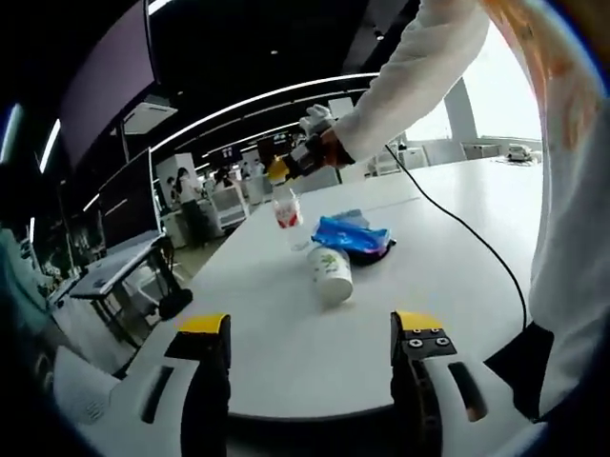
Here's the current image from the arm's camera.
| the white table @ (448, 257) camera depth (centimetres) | 29.9 |
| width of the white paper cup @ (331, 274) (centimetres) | 5.5 |
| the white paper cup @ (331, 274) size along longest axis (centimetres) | 9.0 |
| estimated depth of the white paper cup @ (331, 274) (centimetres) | 27.3 |
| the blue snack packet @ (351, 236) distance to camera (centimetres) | 35.8 |
